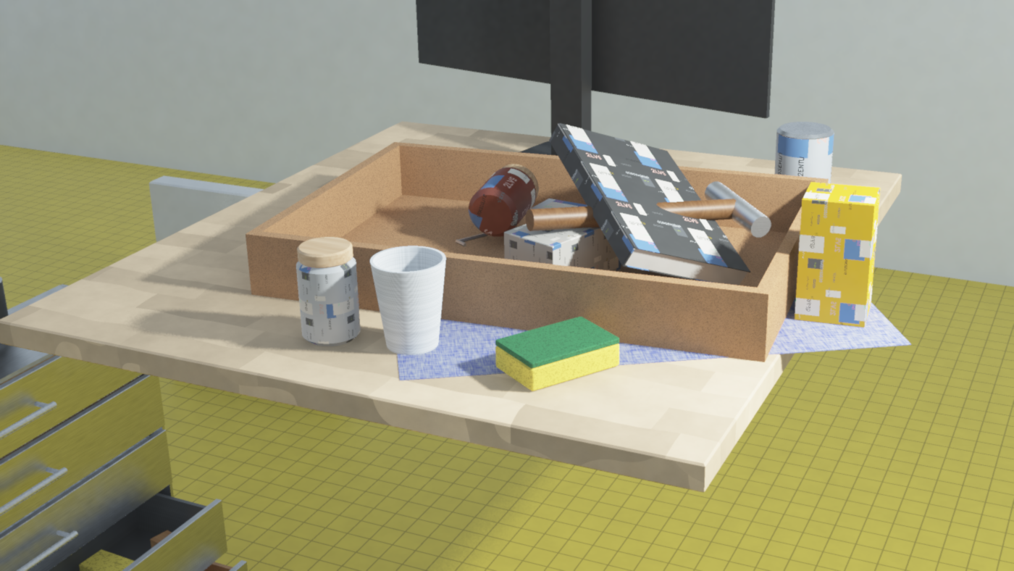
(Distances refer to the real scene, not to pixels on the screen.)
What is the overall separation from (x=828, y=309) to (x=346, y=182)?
64.3cm

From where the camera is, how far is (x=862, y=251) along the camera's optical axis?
141.6cm

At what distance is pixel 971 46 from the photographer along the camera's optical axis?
3846 millimetres

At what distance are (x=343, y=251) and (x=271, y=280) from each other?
0.187 metres

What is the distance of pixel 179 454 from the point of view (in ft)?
10.446

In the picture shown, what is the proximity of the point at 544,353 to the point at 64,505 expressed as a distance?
1.292 meters

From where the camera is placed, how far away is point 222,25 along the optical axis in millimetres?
5009

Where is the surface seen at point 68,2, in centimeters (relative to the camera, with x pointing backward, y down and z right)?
(-530.8, -111.2, -172.4)

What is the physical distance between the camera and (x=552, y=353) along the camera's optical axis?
4.365 feet

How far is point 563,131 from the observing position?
5.291ft

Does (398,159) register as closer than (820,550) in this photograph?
Yes

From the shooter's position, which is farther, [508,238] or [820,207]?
[508,238]

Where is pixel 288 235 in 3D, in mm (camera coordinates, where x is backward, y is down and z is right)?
(-1540, -57, -249)

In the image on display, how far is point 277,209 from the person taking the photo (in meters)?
1.865

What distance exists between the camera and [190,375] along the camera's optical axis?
4.654 ft

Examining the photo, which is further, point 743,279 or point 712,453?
point 743,279

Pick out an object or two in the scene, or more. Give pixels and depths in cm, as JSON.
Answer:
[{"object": "cup", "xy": [410, 296], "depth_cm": 137.6}, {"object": "box", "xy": [836, 253], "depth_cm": 142.7}]

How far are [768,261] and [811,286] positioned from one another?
0.603ft
